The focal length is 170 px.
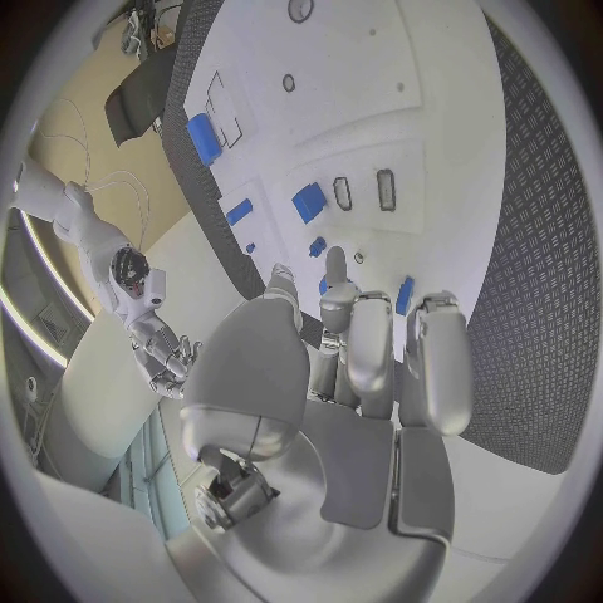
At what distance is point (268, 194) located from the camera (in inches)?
7.53

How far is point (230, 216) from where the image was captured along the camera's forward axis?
194 mm

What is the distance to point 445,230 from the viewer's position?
3.47 inches

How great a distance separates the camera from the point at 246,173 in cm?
19.4

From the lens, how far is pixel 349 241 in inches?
6.18

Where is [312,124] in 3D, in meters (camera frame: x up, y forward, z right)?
(0.107, 0.100, 0.006)

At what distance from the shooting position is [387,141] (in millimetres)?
80

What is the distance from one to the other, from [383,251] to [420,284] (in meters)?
0.040

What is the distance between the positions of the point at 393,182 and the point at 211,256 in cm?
145.4

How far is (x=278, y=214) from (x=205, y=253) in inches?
51.35

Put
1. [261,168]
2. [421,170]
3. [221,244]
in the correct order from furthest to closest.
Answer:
[221,244] > [261,168] > [421,170]

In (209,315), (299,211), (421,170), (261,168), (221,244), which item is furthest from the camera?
(209,315)

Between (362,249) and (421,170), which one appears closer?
(421,170)

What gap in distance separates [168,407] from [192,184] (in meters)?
1.415

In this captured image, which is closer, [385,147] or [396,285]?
[385,147]

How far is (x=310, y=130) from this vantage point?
104 mm

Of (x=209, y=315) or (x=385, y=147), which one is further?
(x=209, y=315)

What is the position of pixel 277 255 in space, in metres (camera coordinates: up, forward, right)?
(0.059, 0.249, -0.041)

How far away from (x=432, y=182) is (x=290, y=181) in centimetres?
12.7

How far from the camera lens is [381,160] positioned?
0.288ft

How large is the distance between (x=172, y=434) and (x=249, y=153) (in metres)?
1.493

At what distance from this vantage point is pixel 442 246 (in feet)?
0.314

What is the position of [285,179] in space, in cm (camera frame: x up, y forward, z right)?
(10.4, 15.9, -1.9)
